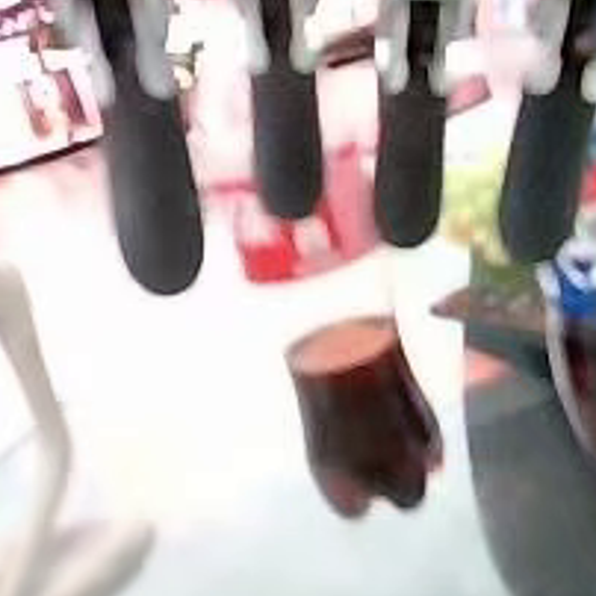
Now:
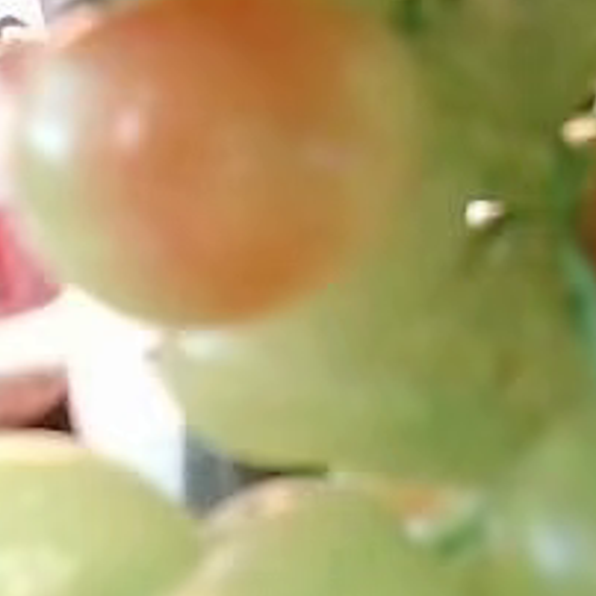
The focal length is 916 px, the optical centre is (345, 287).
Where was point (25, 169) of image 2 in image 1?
moved
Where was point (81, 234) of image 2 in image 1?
moved
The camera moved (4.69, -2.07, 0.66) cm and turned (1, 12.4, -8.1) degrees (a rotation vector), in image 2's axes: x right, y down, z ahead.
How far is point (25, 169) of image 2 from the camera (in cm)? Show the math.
Same point in image 1: it moved, so can't triangulate
Depth by eye ≈ 6.6 cm
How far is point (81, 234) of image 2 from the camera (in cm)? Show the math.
Same point in image 1: it moved, so can't triangulate
Depth by eye ≈ 6.5 cm
